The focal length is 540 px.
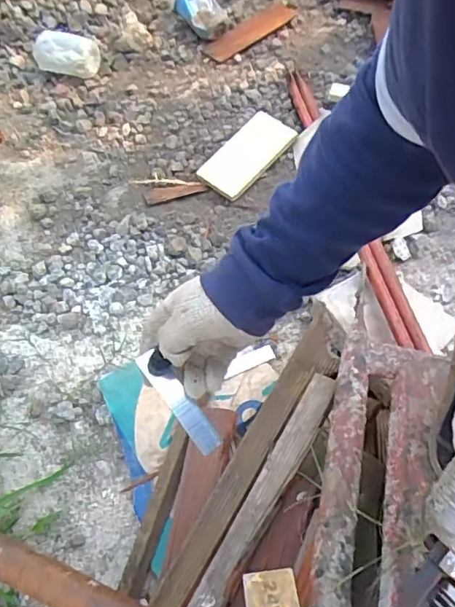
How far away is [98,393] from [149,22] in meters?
0.98

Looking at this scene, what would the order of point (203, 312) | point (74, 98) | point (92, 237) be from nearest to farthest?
point (203, 312) < point (92, 237) < point (74, 98)

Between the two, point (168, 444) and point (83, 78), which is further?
point (83, 78)

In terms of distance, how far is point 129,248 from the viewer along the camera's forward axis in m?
1.00

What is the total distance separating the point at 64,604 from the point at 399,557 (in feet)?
1.15

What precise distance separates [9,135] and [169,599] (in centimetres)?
99.3

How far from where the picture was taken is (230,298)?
49.1cm

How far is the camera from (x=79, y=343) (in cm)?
92.9

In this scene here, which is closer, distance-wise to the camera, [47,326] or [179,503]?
[179,503]

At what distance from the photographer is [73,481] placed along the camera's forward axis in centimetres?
81.1

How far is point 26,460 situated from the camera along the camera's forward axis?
824mm

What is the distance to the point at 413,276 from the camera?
0.99 metres

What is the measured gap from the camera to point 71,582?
1.871ft

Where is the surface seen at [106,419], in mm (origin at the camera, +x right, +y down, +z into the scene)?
(-195, 186, 853)

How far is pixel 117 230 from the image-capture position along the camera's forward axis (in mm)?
1025

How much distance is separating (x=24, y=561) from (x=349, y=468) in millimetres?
376

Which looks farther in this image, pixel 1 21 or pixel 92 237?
pixel 1 21

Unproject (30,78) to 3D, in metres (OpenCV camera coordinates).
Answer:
(-0.469, -0.535, 1.274)

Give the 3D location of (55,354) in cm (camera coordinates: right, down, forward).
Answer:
(-29.8, 8.8, 92.0)

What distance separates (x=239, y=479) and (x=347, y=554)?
0.20m

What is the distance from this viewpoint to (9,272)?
1001 millimetres

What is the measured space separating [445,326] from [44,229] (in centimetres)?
76.3

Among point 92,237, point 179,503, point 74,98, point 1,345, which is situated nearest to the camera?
point 179,503
